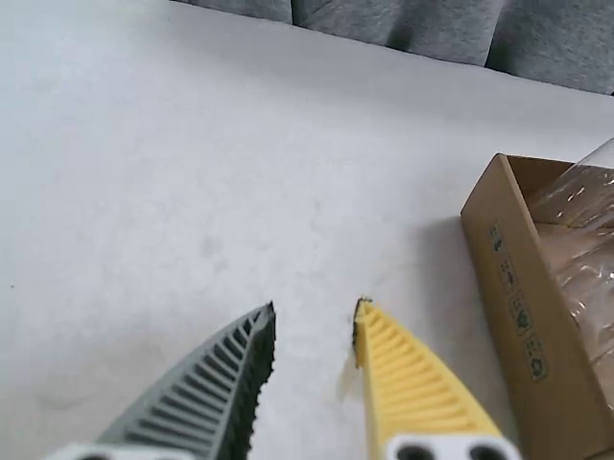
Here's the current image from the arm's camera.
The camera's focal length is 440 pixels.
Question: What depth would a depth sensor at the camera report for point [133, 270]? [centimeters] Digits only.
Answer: 19.9

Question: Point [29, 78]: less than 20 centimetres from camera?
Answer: No.

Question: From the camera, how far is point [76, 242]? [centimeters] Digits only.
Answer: 20.1

